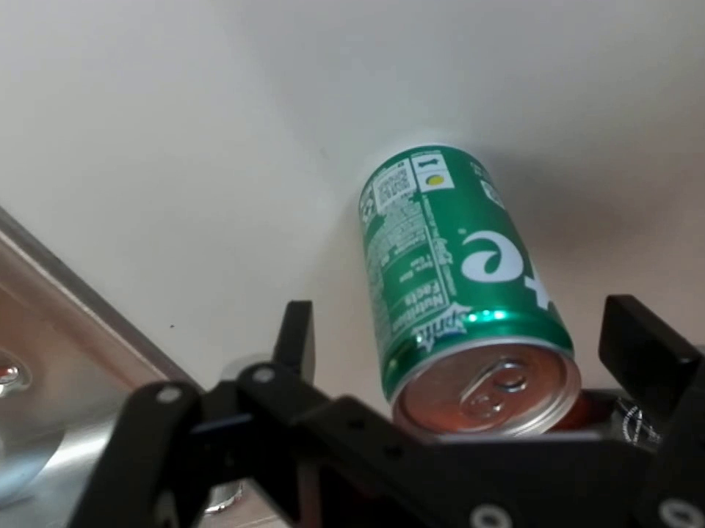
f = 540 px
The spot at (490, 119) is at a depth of 19 centimetres.
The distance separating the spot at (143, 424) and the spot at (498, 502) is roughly 6 centimetres.
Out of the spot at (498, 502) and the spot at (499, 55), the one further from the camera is the spot at (499, 55).
